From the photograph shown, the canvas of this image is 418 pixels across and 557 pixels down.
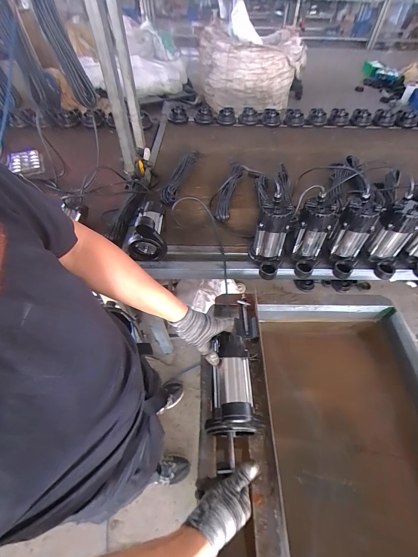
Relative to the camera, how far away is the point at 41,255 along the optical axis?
275mm

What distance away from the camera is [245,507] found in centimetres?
40.6

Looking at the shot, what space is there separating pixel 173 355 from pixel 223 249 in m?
0.817

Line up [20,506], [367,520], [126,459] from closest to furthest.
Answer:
1. [20,506]
2. [126,459]
3. [367,520]

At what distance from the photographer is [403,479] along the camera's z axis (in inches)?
22.70

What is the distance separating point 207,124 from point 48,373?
1.529 m

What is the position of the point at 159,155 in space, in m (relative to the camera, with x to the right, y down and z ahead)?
(-0.251, -0.638, 1.329)

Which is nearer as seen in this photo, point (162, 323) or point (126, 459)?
point (126, 459)

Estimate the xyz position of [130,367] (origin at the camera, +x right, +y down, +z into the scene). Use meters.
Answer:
(-0.129, 0.147, 0.421)

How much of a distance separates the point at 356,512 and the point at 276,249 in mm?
691

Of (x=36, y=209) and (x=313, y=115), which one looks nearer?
(x=36, y=209)

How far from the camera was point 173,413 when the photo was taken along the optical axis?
4.125 feet

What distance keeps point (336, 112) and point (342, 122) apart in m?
0.065

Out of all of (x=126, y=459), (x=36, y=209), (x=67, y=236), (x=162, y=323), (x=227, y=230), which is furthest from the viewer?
(x=162, y=323)

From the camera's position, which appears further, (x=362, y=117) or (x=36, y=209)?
(x=362, y=117)

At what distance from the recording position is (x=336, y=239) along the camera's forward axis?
2.559 feet

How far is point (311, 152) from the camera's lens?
125.3cm

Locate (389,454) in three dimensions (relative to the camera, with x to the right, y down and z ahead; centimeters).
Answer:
(45.4, 44.1, 61.1)

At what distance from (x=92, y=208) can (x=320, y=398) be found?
1056 mm

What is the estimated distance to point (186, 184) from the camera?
108.7cm

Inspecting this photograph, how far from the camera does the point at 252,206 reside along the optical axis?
102.5 centimetres

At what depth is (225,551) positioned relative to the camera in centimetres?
59.8

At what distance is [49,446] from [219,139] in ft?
4.849
